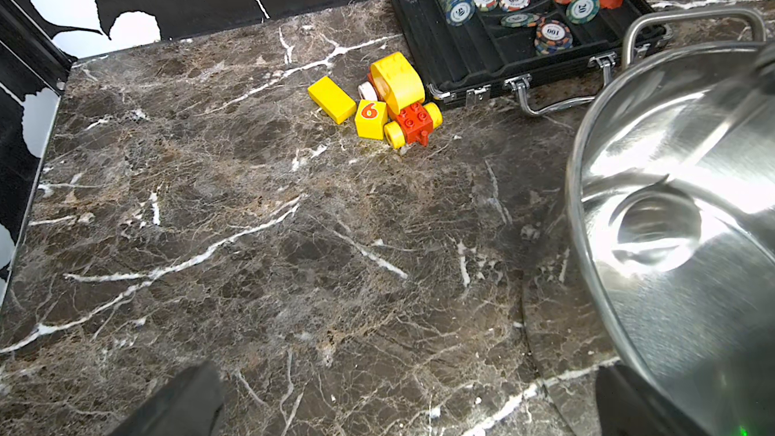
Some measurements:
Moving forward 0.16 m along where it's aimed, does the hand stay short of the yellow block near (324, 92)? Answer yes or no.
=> Yes
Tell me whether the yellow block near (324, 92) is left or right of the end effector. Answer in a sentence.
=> To center on the yellow block near (324, 92), the arm must translate left.
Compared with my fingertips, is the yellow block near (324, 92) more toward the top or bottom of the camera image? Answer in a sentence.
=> The yellow block near (324, 92) is nearer the top of the camera image than the fingertips.
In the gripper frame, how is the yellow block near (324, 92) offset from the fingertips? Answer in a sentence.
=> Using the gripper's own axes, the move from the fingertips to the yellow block near (324, 92) is 0.096 m to the left, 0.053 m down and 0.382 m forward.
